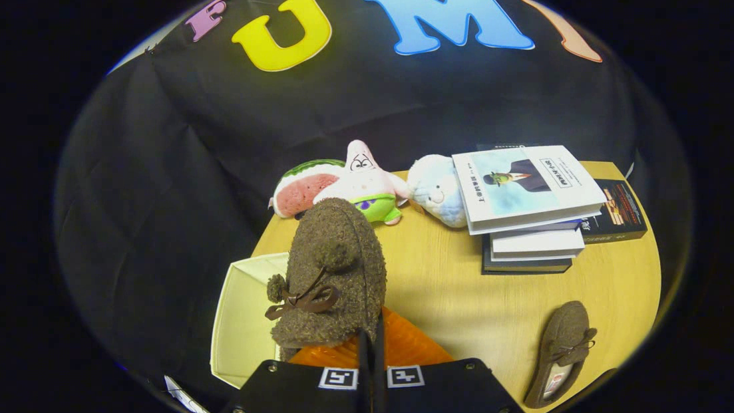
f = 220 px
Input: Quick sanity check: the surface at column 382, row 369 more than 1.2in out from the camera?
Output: Yes.
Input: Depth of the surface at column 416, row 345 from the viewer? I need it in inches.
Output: 3.3in.
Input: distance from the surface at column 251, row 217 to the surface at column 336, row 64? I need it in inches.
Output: 34.9in.
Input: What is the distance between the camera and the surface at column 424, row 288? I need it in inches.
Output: 13.9in.
